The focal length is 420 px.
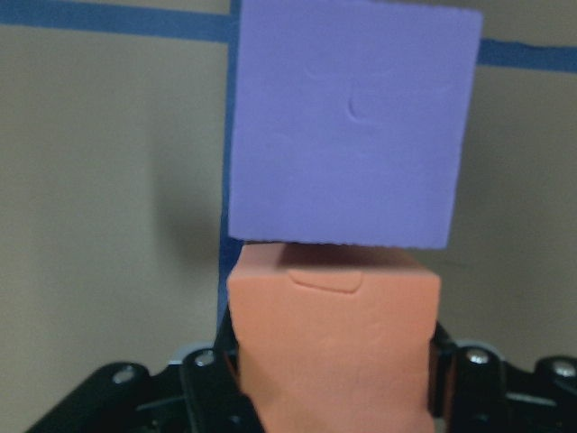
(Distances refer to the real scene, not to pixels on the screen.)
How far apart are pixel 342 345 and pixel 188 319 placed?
0.257ft

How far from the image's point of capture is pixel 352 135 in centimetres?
9.9

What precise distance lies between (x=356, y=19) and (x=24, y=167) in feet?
0.460

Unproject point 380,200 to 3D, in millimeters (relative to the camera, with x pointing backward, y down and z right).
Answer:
(-102, -4, 22)

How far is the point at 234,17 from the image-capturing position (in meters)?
0.161

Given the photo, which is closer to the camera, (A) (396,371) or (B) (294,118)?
(B) (294,118)

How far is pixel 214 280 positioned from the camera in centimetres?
17.2

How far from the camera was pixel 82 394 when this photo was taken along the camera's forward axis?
99 mm

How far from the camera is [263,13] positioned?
94 millimetres

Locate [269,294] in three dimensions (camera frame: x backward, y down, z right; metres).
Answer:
(-0.118, 0.022, -0.006)

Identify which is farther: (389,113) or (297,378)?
(297,378)

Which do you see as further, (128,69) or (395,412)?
(128,69)

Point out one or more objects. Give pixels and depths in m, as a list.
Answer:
- orange cube (334,334): 0.120 m

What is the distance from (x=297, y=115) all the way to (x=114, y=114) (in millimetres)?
96

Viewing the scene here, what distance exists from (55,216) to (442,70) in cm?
15.1

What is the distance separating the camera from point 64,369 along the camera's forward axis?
6.88 inches

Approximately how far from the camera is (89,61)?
160 mm

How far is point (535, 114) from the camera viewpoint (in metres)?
0.164
